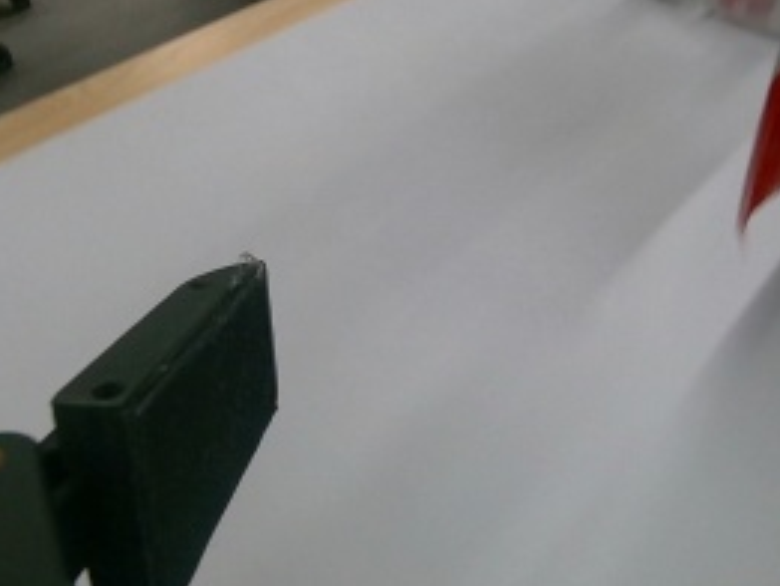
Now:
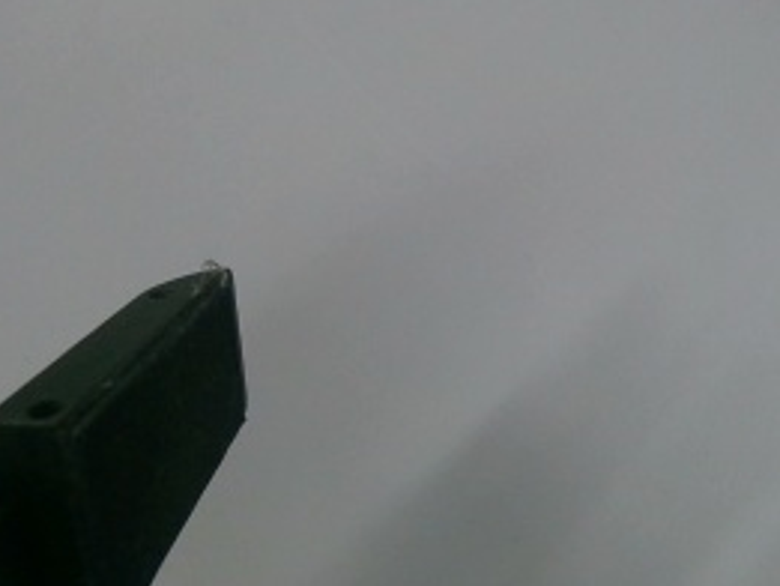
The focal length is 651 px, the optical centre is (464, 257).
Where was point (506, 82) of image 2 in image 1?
[411, 374]
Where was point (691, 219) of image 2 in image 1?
[566, 523]
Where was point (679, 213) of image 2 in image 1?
[557, 517]
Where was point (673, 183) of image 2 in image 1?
[552, 485]
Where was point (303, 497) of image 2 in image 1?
out of view
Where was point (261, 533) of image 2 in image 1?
out of view
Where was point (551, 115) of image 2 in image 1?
[449, 411]
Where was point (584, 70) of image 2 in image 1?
[477, 361]
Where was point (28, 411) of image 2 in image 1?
on the gripper
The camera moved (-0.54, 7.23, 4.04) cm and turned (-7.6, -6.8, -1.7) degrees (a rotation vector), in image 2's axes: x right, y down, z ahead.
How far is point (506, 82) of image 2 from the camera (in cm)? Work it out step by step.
Same point in image 1: (411, 374)
Lens distortion: small
Without the rotation = (411, 374) rotated by (7.6, 6.8, 1.7) degrees = (487, 286)
Shift in y = 286 - 82 = 204 px
Pixels from centre = 286 - 257 = 29 px
Depth = (focal length * move down - pixels from centre * move ahead) / shift = (651 * 7.23 - 29 * 4.04) / 204 = (4706.73 - 117.16) / 204 = 4589.57 / 204 = 22.5 cm
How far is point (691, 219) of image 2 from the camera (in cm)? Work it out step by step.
Same point in image 1: (566, 523)
Lens distortion: small
Without the rotation = (566, 523) rotated by (7.6, 6.8, 1.7) degrees = (634, 436)
Shift in y = 436 - 219 = 217 px
Pixels from centre = 436 - 257 = 179 px
Depth = (focal length * move down - pixels from centre * move ahead) / shift = (651 * 7.23 - 179 * 4.04) / 217 = (4706.73 - 723.16) / 217 = 3983.57 / 217 = 18.4 cm
